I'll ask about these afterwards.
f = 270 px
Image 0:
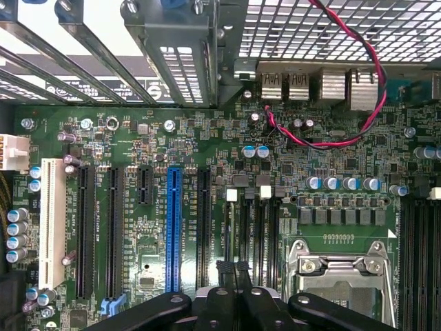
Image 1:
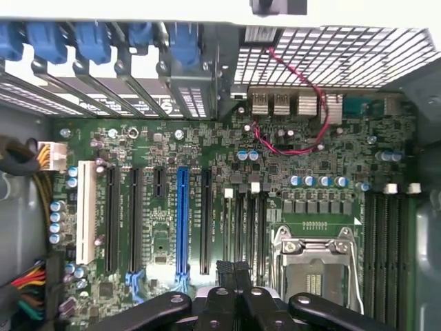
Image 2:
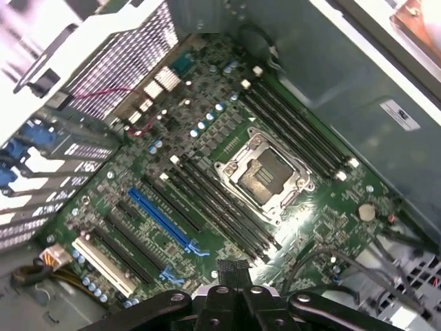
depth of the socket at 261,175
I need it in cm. 31.3
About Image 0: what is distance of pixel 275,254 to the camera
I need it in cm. 19.0
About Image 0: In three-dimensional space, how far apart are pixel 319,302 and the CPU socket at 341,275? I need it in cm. 10.9
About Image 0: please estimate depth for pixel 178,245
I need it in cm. 18.5
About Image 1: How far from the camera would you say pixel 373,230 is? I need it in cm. 24.0
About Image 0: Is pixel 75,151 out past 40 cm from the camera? No
